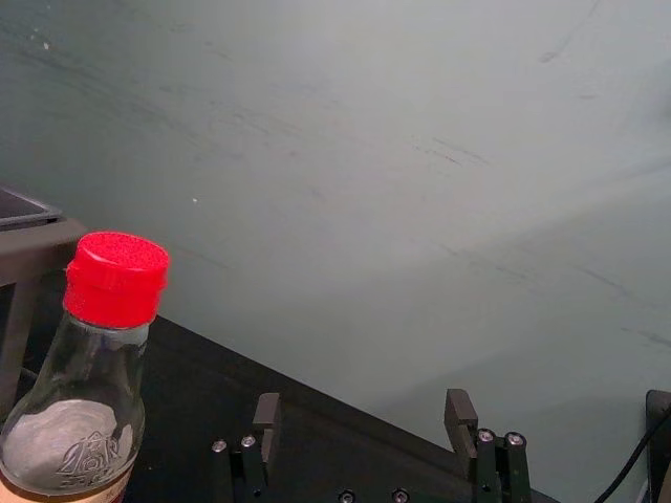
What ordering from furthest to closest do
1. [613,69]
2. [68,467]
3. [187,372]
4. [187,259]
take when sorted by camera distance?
[187,259] > [613,69] > [187,372] > [68,467]

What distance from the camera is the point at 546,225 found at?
23.72 inches

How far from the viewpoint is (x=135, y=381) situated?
0.158 m

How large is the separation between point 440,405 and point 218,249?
463 millimetres

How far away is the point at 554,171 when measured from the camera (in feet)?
1.916

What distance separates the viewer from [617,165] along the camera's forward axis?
0.567 meters

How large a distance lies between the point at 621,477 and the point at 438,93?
59.3cm

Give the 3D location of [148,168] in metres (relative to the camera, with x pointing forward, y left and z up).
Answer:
(0.696, 0.316, 0.143)

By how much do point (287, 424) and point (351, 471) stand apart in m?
0.063

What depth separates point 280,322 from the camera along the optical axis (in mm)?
725

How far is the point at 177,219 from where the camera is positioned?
71.0 cm

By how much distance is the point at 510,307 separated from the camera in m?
0.641

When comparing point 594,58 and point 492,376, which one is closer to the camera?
point 594,58

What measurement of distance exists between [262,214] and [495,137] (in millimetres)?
376

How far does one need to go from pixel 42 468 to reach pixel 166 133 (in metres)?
0.627

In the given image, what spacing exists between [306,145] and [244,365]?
37.6 centimetres

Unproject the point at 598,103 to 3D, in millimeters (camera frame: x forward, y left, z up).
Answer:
(554, -357, 202)

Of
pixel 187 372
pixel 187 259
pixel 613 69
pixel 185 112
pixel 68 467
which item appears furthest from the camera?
pixel 187 259

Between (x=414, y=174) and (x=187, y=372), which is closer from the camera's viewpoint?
(x=187, y=372)

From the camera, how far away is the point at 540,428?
2.211 ft

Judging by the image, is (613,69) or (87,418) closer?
(87,418)

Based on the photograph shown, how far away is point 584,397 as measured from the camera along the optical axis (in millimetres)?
648

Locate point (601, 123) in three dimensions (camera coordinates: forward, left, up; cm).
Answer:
(55.9, -36.4, 17.7)
